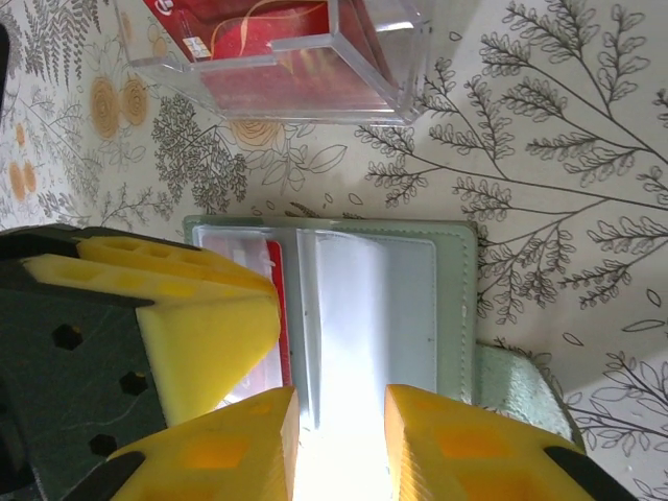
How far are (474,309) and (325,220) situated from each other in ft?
0.22

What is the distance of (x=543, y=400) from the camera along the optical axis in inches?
4.96

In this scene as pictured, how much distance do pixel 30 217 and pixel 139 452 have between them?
43.6 cm

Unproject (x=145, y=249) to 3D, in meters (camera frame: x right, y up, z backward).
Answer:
(-0.062, 0.000, -0.132)

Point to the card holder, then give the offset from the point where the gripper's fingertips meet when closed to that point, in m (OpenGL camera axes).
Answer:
(386, 303), offset (0.017, 0.016, -0.057)

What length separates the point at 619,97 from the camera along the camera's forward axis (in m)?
0.10

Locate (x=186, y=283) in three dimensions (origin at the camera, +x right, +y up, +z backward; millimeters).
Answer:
(-41, -9, -110)

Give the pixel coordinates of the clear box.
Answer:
[376, 63]

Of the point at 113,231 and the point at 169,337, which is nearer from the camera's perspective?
the point at 169,337

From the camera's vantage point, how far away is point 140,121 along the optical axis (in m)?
0.24

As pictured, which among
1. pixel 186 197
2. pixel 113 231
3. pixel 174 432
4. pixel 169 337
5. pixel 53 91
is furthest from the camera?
pixel 53 91

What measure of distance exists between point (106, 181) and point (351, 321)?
8.69 inches

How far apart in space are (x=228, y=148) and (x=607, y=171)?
0.16 meters

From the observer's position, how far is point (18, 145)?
1.261 feet

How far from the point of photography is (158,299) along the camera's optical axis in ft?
0.31

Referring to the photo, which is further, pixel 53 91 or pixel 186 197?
pixel 53 91

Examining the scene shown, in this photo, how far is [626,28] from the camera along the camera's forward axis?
100 millimetres

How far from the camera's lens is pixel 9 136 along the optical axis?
1.286 feet

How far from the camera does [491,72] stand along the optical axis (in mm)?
120
